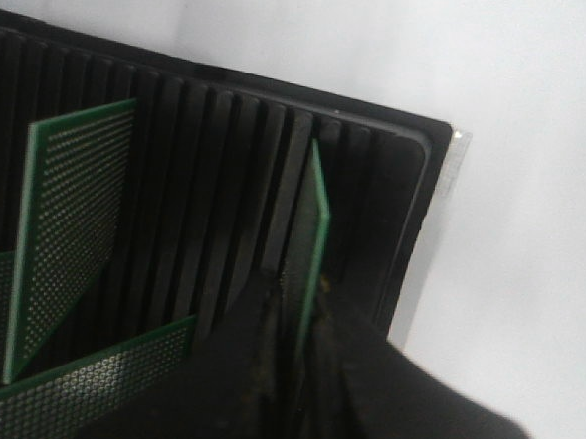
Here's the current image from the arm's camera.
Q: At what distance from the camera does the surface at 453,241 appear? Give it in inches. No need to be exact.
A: 7
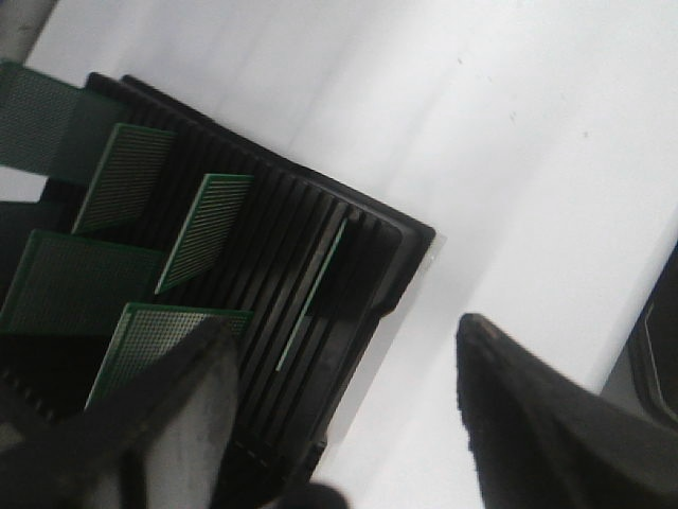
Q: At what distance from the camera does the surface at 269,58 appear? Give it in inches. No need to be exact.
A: 14
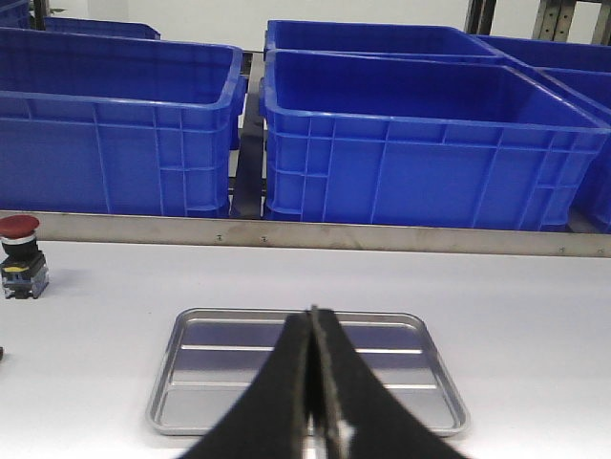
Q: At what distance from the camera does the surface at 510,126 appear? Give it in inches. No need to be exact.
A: 22
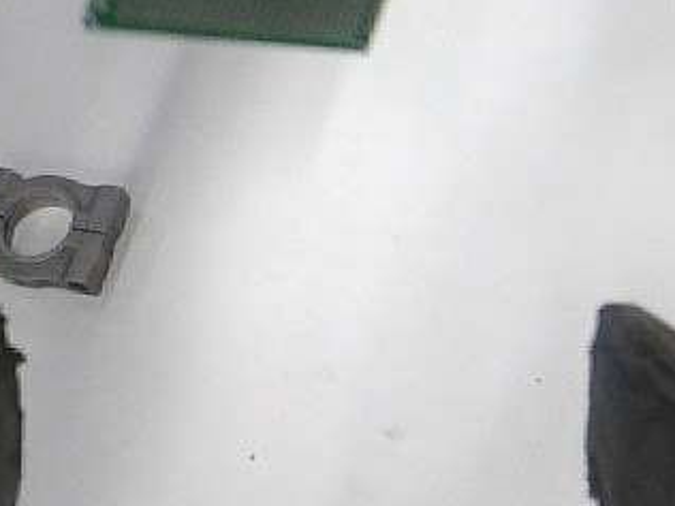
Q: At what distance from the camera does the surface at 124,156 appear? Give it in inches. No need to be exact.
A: 15
